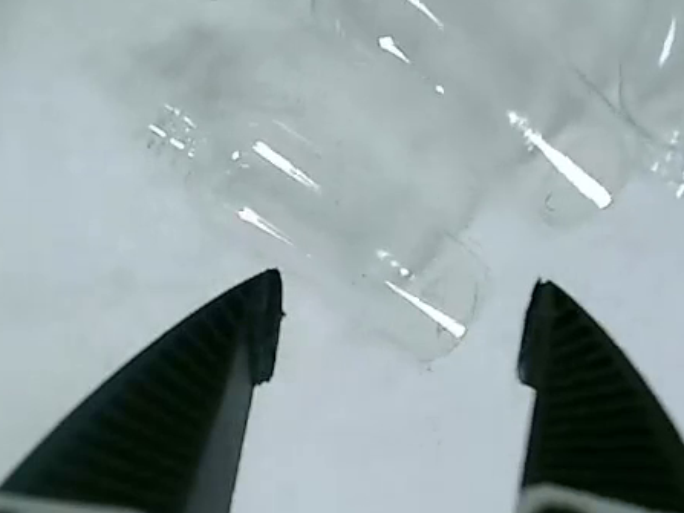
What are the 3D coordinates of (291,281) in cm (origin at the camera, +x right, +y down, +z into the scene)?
(-1.8, 0.9, 24.5)

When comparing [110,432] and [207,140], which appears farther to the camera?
[207,140]

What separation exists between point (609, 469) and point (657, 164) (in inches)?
7.31

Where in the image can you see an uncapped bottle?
(323, 193)

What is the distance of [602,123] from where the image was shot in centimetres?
23.3

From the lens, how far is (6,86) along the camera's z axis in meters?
0.196

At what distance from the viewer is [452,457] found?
0.303 m

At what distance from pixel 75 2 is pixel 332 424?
18.2 centimetres

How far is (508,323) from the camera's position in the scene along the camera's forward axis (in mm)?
270

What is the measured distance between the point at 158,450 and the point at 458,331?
189 mm

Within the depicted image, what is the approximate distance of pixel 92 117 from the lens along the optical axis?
0.205m

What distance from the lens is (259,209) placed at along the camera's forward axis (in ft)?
0.750

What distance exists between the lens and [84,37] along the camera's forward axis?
193 mm

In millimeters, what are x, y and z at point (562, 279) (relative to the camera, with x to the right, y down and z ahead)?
(82, 8, 264)

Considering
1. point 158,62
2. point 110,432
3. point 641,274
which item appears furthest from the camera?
point 641,274

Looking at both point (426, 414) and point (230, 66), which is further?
point (426, 414)

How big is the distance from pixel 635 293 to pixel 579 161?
0.066 metres

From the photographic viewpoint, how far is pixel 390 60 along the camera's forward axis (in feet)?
0.690
